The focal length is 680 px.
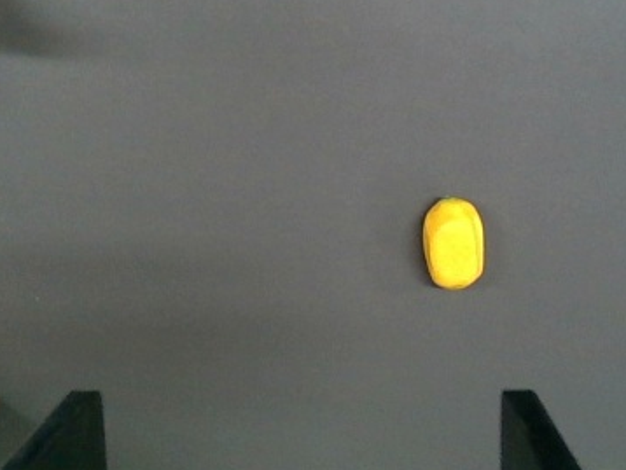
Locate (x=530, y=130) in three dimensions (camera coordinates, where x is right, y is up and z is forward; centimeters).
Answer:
(19.2, 9.3, 58.2)

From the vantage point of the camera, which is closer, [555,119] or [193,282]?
[555,119]

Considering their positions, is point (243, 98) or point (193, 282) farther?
point (193, 282)

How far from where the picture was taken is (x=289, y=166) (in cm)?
59.8

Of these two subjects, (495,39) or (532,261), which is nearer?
(495,39)

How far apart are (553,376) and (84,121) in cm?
48.9

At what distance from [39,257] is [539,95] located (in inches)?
18.63

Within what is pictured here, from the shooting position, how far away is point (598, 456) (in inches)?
25.90

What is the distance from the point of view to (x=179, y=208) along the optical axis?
0.612 m

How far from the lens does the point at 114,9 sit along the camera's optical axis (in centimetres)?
57.0

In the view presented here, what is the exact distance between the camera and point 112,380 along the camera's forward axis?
0.655 metres

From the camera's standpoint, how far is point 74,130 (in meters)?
0.597

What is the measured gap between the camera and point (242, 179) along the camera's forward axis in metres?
0.603

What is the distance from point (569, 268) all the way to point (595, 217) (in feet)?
0.171

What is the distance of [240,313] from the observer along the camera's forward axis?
0.634 metres

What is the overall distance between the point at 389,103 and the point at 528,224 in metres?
0.168

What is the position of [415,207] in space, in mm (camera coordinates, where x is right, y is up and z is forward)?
(92, 26, 603)

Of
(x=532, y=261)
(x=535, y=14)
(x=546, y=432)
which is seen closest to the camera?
(x=546, y=432)

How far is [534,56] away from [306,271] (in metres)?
0.278

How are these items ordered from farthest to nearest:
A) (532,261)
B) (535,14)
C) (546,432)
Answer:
1. (532,261)
2. (535,14)
3. (546,432)

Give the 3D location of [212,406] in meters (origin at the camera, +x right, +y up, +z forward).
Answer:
(-0.094, -0.161, 0.658)

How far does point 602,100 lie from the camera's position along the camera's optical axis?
0.574 meters

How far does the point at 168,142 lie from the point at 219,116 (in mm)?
51
